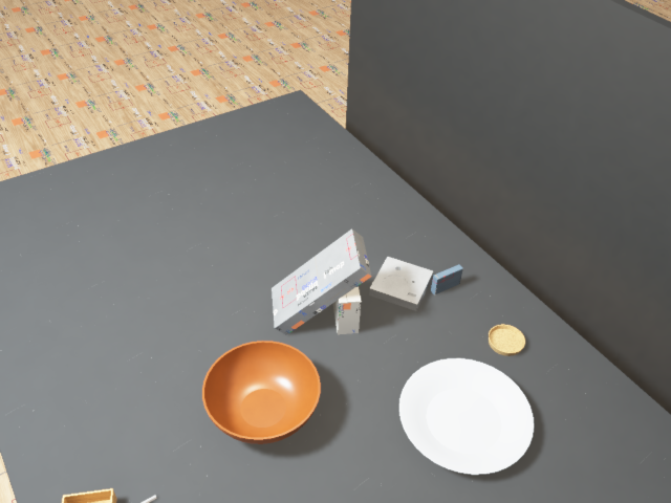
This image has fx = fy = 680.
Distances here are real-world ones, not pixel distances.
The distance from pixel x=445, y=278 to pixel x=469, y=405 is 24 centimetres.
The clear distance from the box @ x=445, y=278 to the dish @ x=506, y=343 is 12 centimetres.
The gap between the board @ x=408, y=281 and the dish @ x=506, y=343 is 13 centimetres.
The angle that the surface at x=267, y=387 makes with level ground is 7°.
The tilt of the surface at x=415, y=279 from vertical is 90°.
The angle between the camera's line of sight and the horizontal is 44°.
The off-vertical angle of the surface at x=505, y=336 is 90°.
